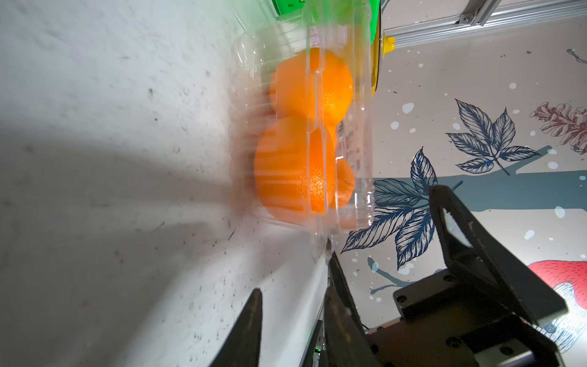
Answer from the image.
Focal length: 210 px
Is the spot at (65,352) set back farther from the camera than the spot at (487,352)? no
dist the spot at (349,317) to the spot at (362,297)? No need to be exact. 649 mm
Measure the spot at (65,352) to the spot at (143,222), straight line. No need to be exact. 39 mm
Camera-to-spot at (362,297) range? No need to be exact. 624 mm
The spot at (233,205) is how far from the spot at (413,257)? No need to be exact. 614 mm
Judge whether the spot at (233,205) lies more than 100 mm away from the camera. yes
